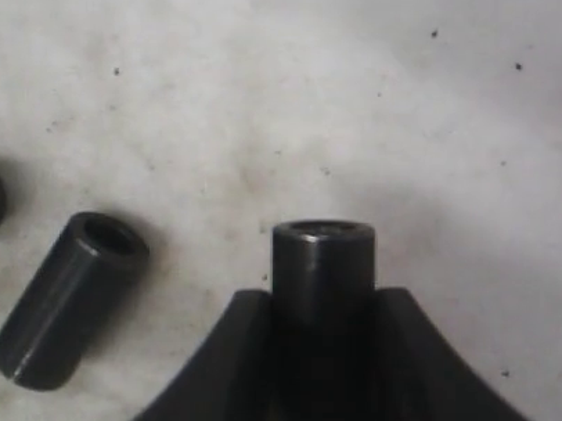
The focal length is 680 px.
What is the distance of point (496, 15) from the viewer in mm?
137

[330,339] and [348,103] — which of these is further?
[348,103]

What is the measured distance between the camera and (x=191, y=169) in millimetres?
151

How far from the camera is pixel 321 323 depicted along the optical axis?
0.111 meters

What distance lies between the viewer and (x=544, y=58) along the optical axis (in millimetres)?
139

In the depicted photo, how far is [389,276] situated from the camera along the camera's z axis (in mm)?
154

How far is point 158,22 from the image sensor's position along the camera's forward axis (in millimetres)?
143

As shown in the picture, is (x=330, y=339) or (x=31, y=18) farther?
(x=31, y=18)

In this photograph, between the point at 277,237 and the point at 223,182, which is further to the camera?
the point at 223,182

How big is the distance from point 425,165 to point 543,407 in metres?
0.064

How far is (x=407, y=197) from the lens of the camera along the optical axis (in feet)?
0.488

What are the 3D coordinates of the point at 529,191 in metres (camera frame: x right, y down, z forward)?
(0.055, -0.004, 0.147)

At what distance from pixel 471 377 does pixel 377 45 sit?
77mm

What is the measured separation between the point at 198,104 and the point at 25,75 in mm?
37

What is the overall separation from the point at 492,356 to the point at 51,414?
4.06 inches

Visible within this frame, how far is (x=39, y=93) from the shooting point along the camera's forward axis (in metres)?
0.148

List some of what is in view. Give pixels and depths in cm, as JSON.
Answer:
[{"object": "black sleeve", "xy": [324, 324], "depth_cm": 11.1}, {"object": "loose sleeve", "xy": [69, 301], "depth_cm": 14.4}]

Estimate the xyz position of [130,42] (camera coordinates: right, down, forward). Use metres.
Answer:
(-0.032, -0.036, 0.144)
